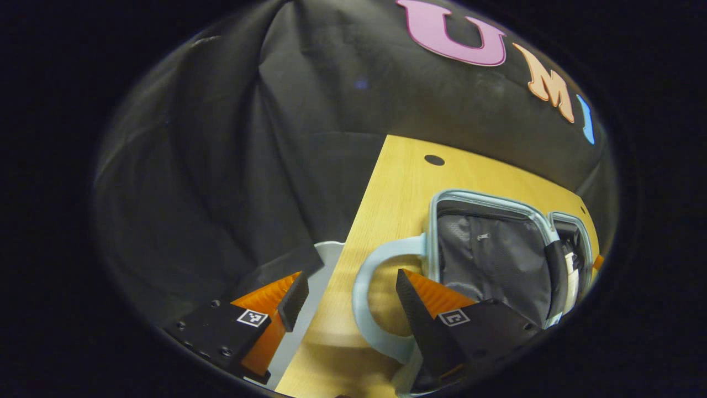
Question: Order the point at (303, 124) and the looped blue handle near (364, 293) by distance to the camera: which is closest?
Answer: looped blue handle near (364, 293)

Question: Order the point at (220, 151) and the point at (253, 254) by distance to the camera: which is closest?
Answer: point at (220, 151)

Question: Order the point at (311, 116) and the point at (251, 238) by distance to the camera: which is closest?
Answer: point at (311, 116)

